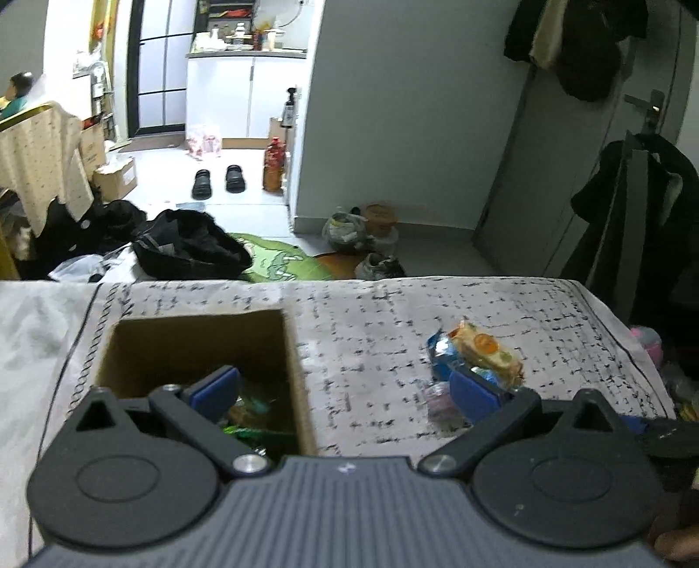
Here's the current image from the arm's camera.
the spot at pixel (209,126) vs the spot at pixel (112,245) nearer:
the spot at pixel (112,245)
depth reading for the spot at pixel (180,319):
0.24 m
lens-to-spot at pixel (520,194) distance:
1.24 m
